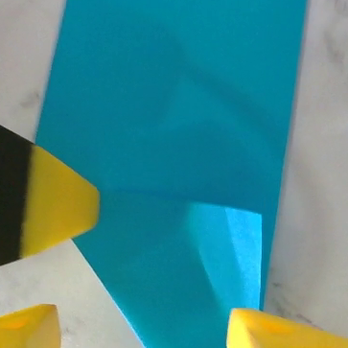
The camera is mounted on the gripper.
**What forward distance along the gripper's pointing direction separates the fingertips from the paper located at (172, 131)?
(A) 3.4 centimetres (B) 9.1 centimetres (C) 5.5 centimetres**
(B) 9.1 centimetres

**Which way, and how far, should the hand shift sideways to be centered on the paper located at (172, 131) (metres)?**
Right by 0.011 metres.

